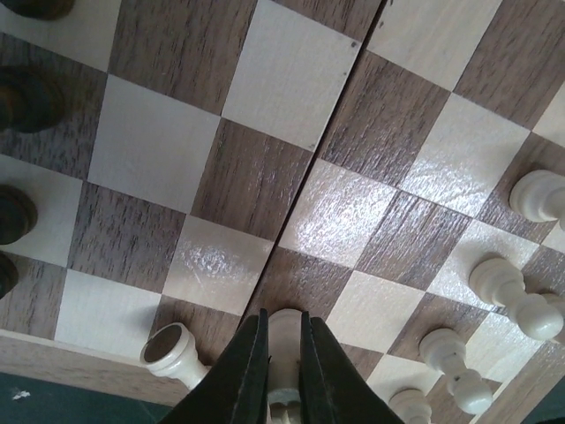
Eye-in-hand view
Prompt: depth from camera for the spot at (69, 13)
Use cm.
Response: 8.1

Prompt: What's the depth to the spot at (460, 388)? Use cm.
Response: 11.3

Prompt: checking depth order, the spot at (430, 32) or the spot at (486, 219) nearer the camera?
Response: spot at (430, 32)

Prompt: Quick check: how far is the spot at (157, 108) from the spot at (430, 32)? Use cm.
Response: 7.4

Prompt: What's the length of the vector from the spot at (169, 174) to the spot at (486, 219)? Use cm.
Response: 10.2

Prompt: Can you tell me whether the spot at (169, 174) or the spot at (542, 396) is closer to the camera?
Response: spot at (169, 174)

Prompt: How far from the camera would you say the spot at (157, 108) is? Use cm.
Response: 9.1

